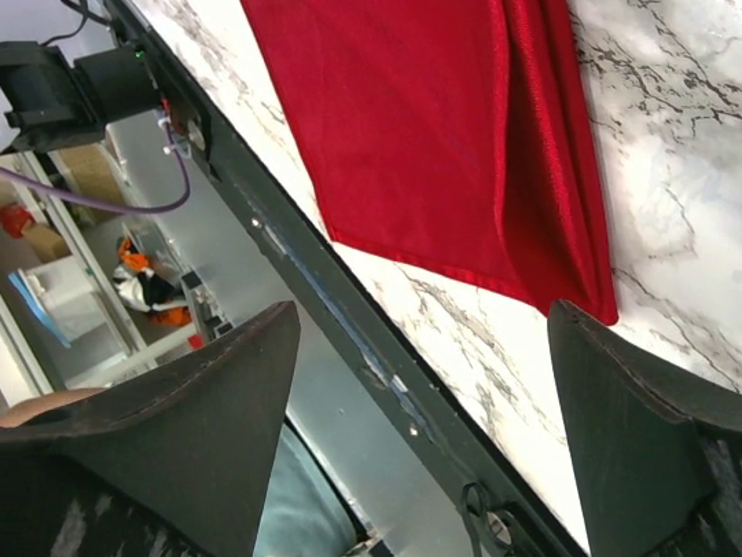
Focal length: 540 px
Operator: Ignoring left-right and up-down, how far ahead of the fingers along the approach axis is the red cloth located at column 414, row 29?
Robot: 12.4 cm
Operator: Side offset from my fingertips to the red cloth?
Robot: Left by 0.5 cm
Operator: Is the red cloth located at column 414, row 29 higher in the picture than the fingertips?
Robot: Yes
